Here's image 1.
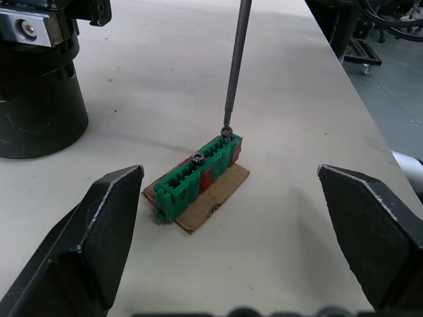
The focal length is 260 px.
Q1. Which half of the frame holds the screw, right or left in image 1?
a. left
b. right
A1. a

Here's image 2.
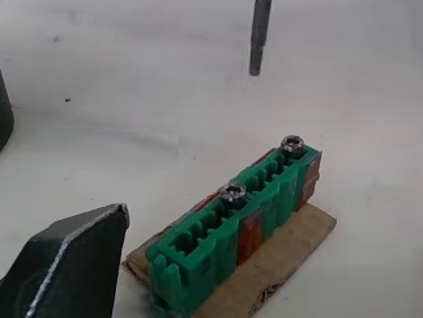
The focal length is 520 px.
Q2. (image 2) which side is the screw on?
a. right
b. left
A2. a

